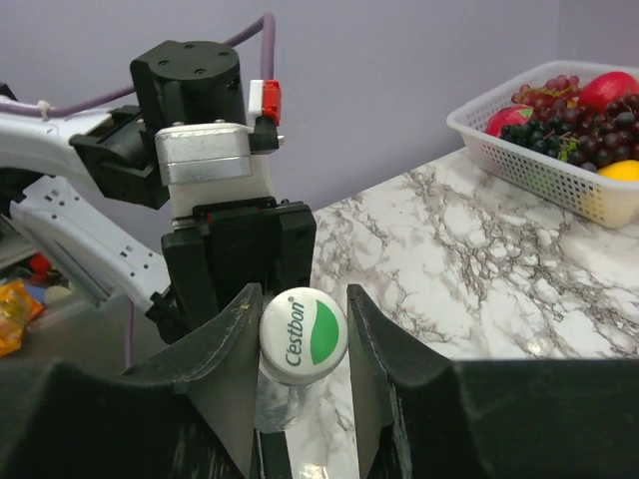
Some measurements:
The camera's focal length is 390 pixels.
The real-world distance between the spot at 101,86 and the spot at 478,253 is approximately 25 inches.
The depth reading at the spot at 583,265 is 20 inches.
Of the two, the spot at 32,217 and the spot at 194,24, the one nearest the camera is the spot at 32,217.
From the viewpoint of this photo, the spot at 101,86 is 24 inches away.
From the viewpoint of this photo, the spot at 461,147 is 33 inches away.
